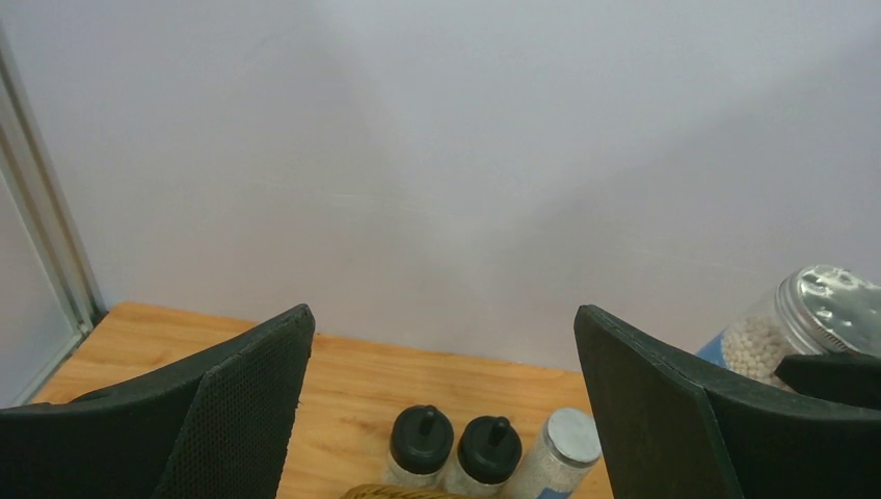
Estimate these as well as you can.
Compute the lateral displacement of the grey lid at column 574, row 436 from the center of the fingertips. Answer in inches. Answer in JSON. Count left as positive.
=> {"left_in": -4.7}
Given the gripper's current pointing direction, how far ahead of the fingertips is the grey lid at column 574, row 436? Answer in inches. Answer in JSON.
=> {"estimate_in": 2.4}
In the left-right direction, how far is the jar at column 815, row 317 from the fingers? Answer in inches. Answer in JSON. Count left as positive.
=> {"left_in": -6.6}
